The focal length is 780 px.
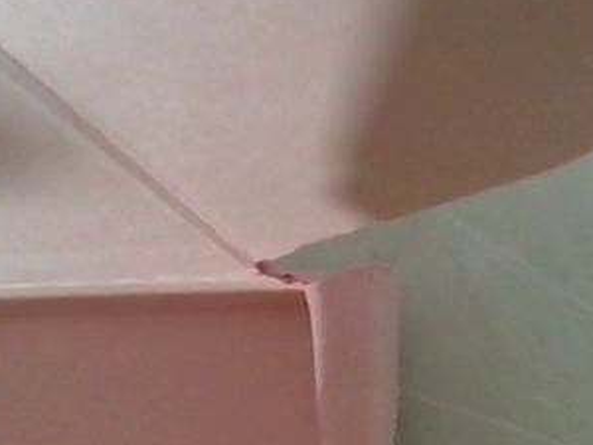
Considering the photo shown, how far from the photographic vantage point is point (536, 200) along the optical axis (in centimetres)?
11.1

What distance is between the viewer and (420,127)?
0.115 metres

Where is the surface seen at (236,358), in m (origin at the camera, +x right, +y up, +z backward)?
(-0.009, -0.022, -0.123)

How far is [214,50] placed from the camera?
12.5 centimetres

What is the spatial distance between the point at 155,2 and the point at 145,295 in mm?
47

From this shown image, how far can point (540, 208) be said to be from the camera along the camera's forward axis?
111 millimetres

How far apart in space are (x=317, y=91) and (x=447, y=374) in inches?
1.85

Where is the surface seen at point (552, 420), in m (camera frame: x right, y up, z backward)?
(0.037, -0.029, -0.109)

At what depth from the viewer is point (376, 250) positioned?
120 millimetres

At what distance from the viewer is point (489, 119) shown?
0.112 metres

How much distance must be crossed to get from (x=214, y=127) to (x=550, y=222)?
0.054 metres

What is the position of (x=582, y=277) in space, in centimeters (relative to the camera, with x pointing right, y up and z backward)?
(4.1, -0.8, -10.8)

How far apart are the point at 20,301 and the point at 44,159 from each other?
0.081ft

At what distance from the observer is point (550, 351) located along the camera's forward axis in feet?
0.359

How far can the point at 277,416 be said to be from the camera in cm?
12.0

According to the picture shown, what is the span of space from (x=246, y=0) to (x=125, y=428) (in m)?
0.071

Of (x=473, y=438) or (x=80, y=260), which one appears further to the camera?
(x=80, y=260)

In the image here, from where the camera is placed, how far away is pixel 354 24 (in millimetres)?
118

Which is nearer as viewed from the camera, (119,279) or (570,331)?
(570,331)

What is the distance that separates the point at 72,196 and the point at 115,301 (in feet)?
0.064
